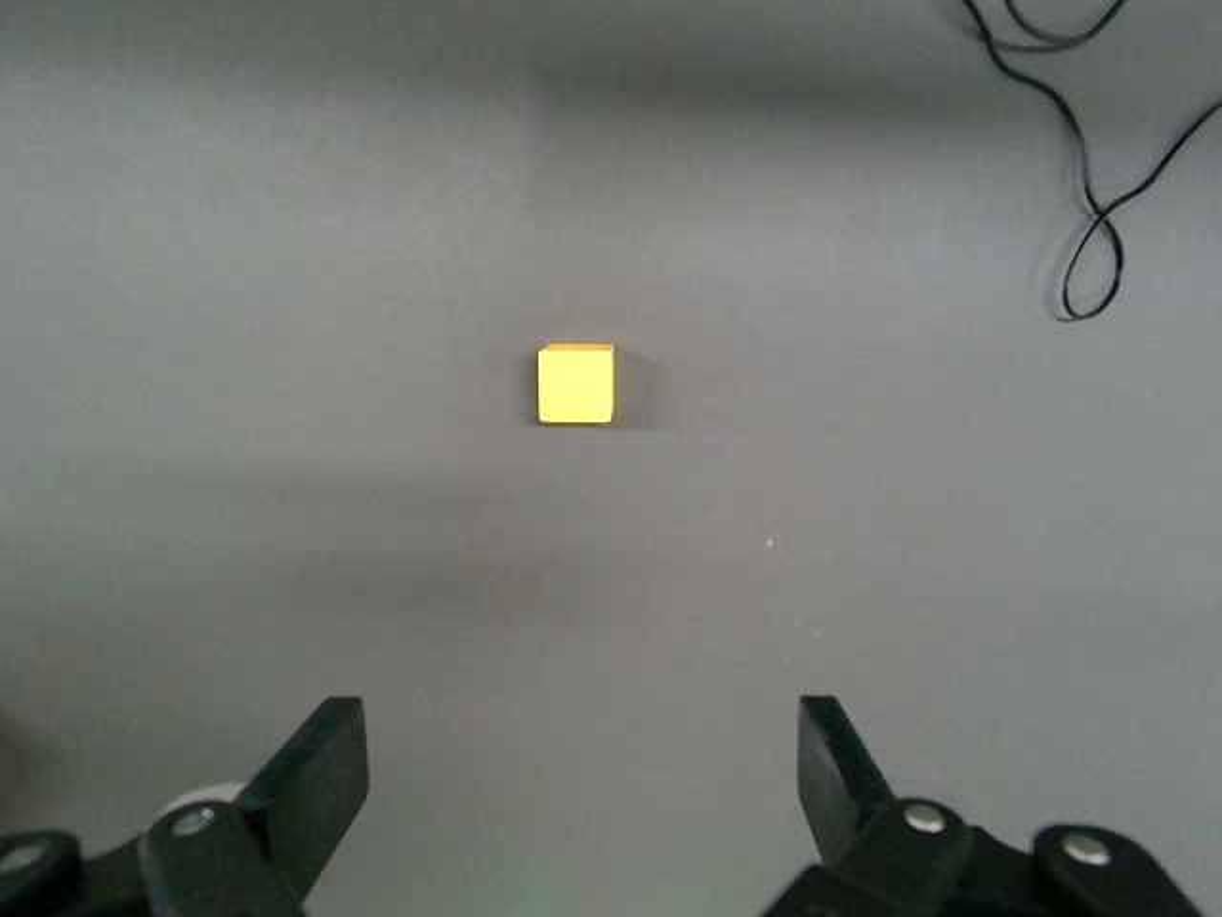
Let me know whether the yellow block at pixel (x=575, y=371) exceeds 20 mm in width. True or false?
true

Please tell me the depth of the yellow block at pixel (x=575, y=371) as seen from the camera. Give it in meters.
roughly 0.501 m

